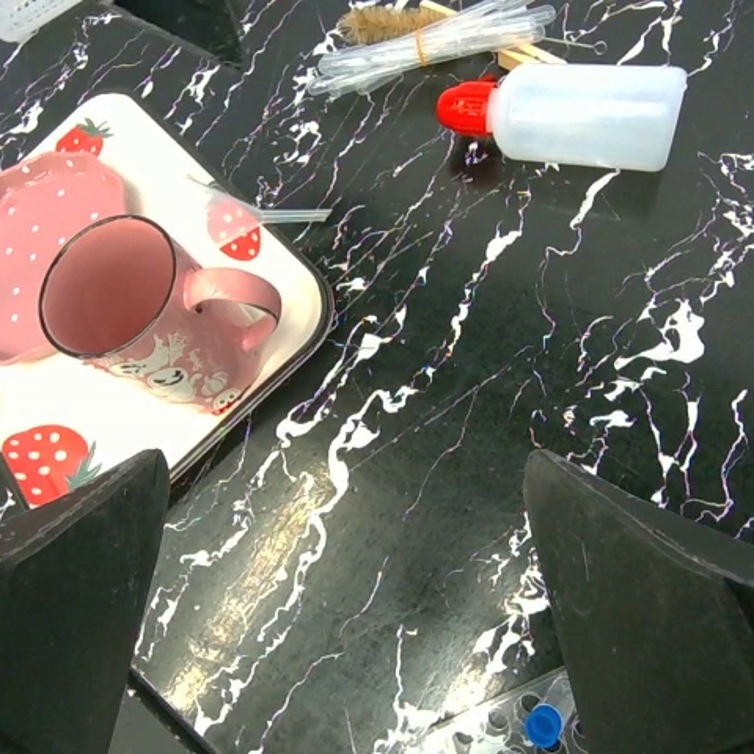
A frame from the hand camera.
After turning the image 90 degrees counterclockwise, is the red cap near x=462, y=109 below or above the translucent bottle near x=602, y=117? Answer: below
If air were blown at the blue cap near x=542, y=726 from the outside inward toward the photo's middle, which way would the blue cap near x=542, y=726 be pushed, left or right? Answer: left
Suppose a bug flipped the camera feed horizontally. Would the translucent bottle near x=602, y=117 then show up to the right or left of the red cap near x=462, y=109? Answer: left
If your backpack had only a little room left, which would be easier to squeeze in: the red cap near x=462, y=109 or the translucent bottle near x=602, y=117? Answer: the red cap
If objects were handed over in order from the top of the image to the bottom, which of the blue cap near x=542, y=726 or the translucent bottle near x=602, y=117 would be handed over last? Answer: the blue cap
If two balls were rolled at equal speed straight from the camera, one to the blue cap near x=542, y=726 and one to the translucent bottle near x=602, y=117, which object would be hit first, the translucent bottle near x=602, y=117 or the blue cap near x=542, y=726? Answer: the blue cap
